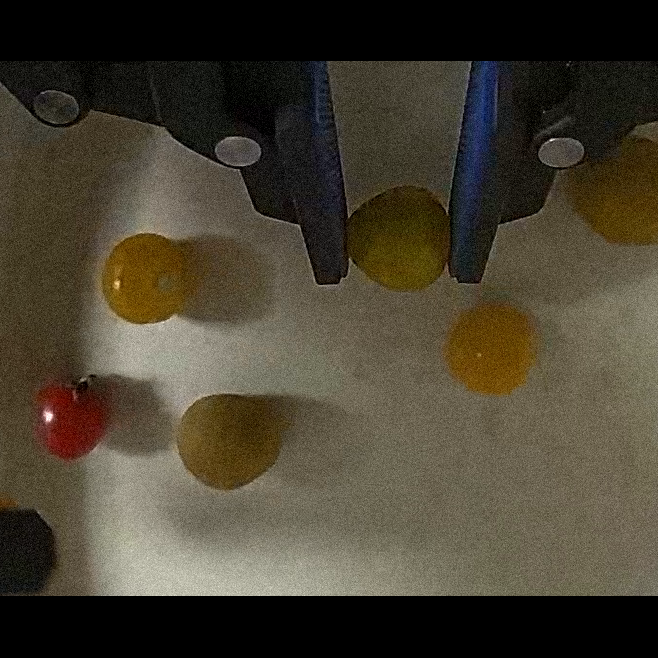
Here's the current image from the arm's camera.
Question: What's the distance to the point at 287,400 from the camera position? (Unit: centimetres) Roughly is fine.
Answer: 15

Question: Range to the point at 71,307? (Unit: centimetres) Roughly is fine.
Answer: 15

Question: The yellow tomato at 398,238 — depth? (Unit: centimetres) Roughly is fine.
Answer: 12

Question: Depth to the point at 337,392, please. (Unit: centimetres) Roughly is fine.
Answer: 15

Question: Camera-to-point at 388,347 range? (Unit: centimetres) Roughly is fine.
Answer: 15

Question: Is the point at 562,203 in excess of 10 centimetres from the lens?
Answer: yes

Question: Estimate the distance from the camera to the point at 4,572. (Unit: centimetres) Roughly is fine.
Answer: 10

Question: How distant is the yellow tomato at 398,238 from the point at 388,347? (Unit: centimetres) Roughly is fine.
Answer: 4

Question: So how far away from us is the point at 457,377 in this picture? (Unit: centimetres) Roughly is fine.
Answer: 14

